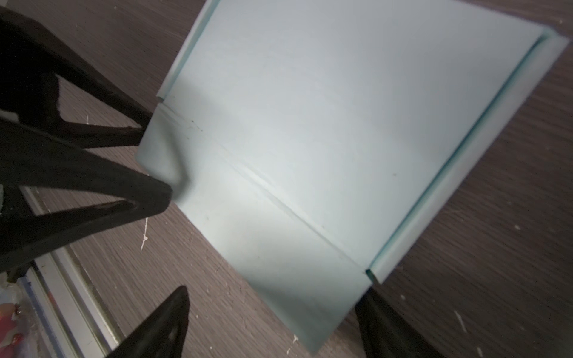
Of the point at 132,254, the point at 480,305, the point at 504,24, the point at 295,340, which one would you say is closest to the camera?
the point at 504,24

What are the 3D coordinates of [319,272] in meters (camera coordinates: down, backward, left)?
(0.037, -0.085, -0.019)

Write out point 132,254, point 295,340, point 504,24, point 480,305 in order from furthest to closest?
1. point 132,254
2. point 295,340
3. point 480,305
4. point 504,24

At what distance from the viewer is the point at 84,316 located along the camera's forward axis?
0.616 feet

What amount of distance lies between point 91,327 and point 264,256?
206 millimetres

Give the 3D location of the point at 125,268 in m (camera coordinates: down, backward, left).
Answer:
(0.073, -0.178, 0.131)

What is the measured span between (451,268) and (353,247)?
0.211ft

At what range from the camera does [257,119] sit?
10.2 centimetres

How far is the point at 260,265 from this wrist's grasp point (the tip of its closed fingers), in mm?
14

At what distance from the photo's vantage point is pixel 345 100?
0.089 meters

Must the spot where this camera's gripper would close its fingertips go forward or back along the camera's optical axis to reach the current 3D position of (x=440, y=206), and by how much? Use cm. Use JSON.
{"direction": "back", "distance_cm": 2.1}

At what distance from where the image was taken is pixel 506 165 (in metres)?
0.099

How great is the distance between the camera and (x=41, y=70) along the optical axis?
104mm

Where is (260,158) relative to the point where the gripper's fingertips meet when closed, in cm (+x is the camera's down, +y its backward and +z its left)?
(-6.1, -0.5, 0.5)

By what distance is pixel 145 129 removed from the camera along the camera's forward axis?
14.2cm

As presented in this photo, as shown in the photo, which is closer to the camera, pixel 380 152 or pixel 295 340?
pixel 380 152

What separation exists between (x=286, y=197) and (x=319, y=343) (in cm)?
5.8

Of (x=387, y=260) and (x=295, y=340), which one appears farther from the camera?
(x=295, y=340)

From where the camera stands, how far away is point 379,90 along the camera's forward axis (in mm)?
85

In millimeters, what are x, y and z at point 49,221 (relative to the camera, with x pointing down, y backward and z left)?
(16, -85, 95)

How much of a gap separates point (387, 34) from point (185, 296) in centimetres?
13.8

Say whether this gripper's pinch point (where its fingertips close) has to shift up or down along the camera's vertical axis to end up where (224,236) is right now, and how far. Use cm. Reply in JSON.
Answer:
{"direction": "up", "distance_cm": 2.4}

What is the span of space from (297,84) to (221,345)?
0.164m

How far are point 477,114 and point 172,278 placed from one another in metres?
0.200

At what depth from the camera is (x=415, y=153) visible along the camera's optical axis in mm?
77

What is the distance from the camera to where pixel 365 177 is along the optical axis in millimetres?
83

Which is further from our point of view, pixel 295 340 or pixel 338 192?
pixel 295 340
